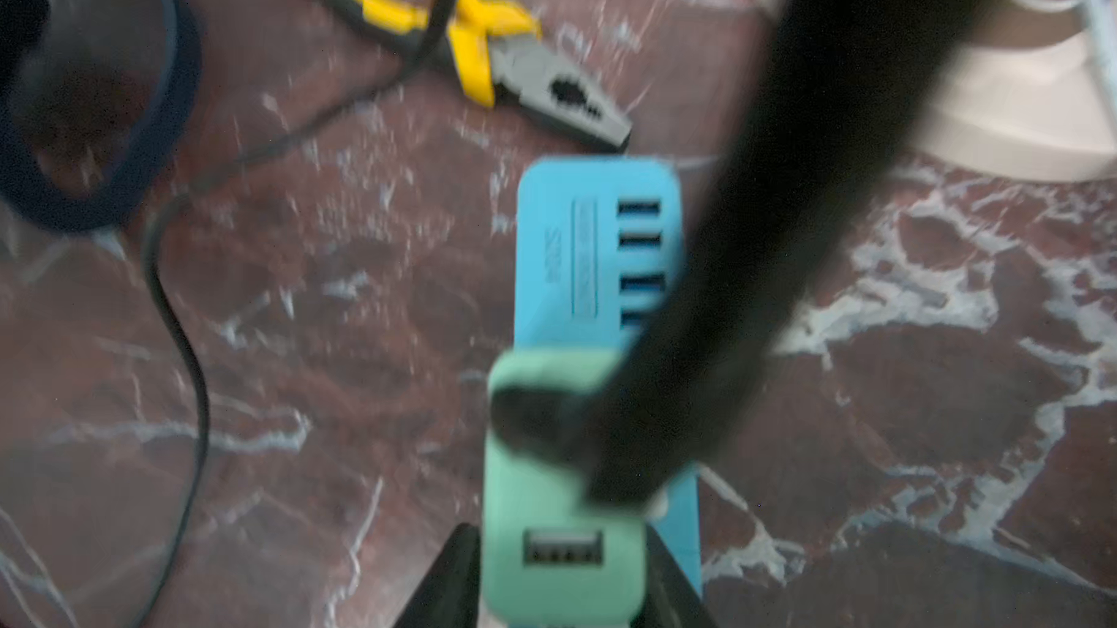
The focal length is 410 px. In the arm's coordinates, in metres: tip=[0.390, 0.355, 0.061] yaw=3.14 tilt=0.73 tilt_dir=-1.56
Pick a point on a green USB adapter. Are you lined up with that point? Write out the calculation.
Green USB adapter: at (560, 559)
Going straight down, the gripper lands at: (553, 545)
Offset right in the picture: about 0.001 m
Offset up in the picture: about 0.006 m (measured parallel to the ground, though from here the point appears below the landing spot)
Picture right, in the arm's axes = (cos(yaw), sin(yaw)) = (cos(3.14), sin(3.14)) = (-1.000, 0.002)
Picture up, in the arm's axes = (-sin(yaw), cos(yaw)) = (-0.002, -1.000)
Move = offset right * picture right + offset up * picture up = 0.001 * (-1.000, 0.002) + 0.006 * (-0.002, -1.000) = (-0.001, -0.006) m
Target = tip + move = (0.390, 0.355) + (-0.001, -0.006) = (0.389, 0.349) m
Length of the move = sqrt((-0.001)^2 + (-0.006)^2) = 0.006 m
Lined up (within 0.02 m)? 0.006 < 0.02, so yes
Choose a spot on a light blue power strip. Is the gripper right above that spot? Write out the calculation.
Light blue power strip: at (585, 254)
Going straight down, the gripper lands at: (553, 545)
Offset right in the picture: about 0.009 m
Offset up in the picture: about 0.071 m
Picture right, in the arm's axes = (cos(yaw), sin(yaw)) = (cos(3.14), sin(3.14)) = (-1.000, 0.002)
Picture up, in the arm's axes = (-sin(yaw), cos(yaw)) = (-0.002, -1.000)
Move = offset right * picture right + offset up * picture up = 0.009 * (-1.000, 0.002) + 0.071 * (-0.002, -1.000) = (-0.009, -0.071) m
Target = tip + move = (0.390, 0.355) + (-0.009, -0.071) = (0.381, 0.284) m
Length of the move = sqrt((-0.009)^2 + (-0.071)^2) = 0.072 m
Lined up (within 0.02 m)? 0.072 >= 0.02, so no
